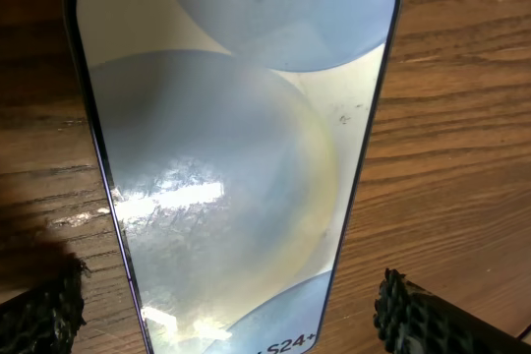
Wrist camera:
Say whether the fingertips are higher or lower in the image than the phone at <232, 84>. Lower.
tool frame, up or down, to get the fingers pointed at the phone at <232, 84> up
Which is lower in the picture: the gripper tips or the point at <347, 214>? The gripper tips.
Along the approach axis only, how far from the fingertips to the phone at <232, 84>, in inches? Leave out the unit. 0.4
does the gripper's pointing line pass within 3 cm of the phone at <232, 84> No.
